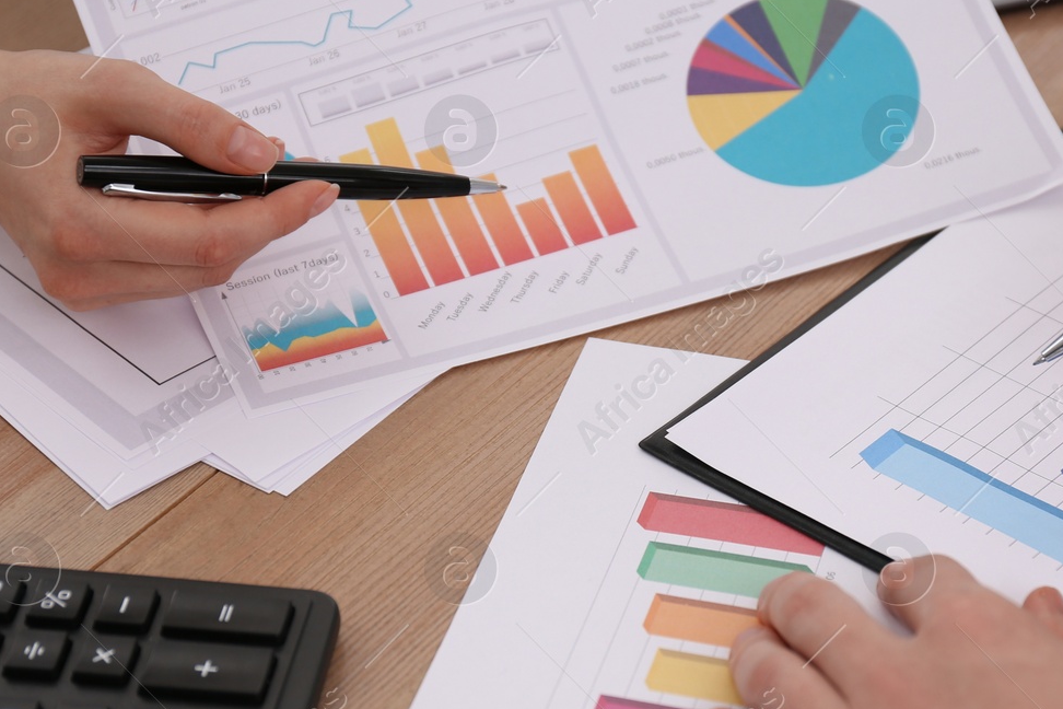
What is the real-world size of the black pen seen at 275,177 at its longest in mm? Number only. 126
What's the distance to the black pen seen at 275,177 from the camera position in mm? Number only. 462
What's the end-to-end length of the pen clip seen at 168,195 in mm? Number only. 42
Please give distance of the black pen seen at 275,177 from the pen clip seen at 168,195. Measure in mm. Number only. 33
